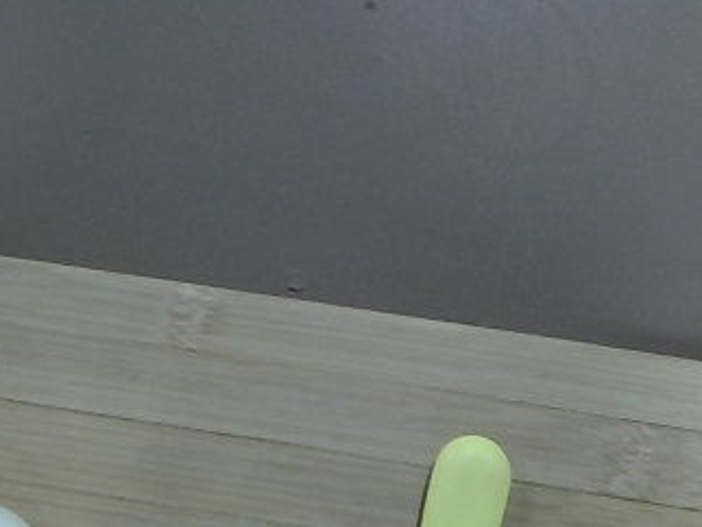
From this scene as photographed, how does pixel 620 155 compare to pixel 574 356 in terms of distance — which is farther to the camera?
pixel 620 155

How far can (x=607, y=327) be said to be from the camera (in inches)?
12.48

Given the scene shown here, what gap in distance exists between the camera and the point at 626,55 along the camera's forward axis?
0.329 metres

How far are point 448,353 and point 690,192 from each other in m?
0.096

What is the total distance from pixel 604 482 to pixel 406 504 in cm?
5.7

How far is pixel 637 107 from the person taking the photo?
0.327 meters

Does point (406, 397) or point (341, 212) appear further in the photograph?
point (341, 212)

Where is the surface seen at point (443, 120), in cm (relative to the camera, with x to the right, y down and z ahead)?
(3.0, -4.6, 32.4)

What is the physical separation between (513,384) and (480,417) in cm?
1.4

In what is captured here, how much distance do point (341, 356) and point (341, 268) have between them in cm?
3.2

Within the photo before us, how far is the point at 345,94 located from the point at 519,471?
0.421ft

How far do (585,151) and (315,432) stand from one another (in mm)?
124

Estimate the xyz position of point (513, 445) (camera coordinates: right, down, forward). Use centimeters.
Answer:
(4.7, 5.3, 29.4)

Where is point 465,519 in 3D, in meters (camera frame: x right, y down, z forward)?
(0.032, 0.072, 0.285)

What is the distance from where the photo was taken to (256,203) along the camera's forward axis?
1.042ft

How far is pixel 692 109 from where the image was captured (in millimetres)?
327

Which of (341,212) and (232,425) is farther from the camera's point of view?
(341,212)

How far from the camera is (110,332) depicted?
294 mm

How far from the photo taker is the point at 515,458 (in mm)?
294

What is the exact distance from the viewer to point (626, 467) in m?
0.295

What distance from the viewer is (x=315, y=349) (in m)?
0.296
